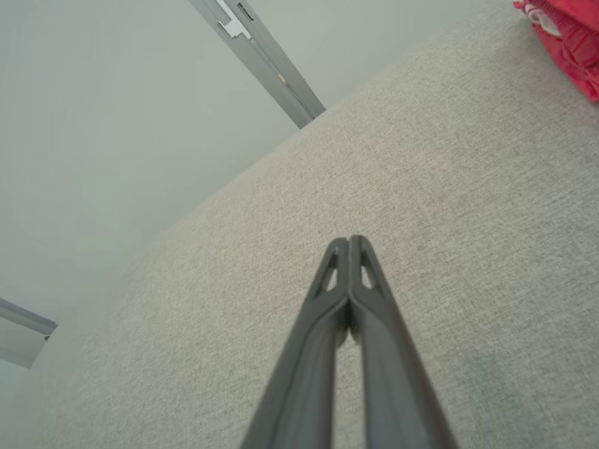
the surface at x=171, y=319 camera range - 323 millimetres
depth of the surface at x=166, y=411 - 252 millimetres
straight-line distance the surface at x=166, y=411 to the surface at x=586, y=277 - 272 millimetres
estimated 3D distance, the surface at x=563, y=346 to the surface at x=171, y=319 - 301 millimetres
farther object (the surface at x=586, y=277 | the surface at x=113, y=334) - the surface at x=113, y=334
